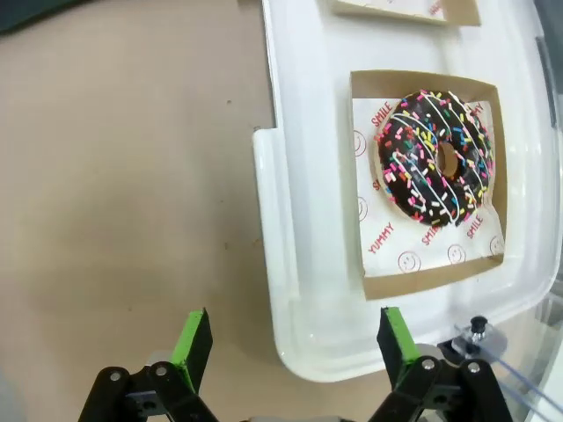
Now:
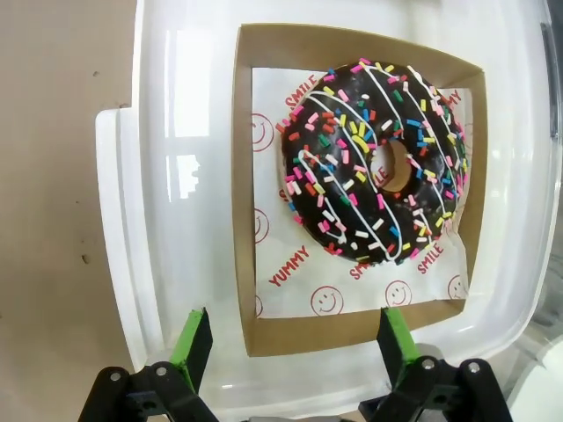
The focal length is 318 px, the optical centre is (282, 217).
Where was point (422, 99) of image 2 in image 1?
[460, 113]
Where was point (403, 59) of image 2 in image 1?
[444, 85]
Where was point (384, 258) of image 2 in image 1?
[449, 221]
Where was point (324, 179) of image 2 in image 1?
[410, 169]
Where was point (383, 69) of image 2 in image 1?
[435, 95]
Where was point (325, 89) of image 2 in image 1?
[404, 112]
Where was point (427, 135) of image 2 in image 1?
[466, 137]
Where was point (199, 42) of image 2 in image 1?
[309, 81]
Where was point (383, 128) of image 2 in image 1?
[440, 135]
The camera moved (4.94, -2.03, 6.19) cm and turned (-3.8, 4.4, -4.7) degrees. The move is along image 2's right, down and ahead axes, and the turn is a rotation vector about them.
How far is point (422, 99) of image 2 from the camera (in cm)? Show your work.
Match in image 1: (460, 113)
Lens distortion: too large to triangulate
Estimated depth ≈ 12.0 cm
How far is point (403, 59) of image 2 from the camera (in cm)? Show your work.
Match in image 1: (444, 85)
Lens distortion: too large to triangulate
Estimated depth ≈ 12.8 cm
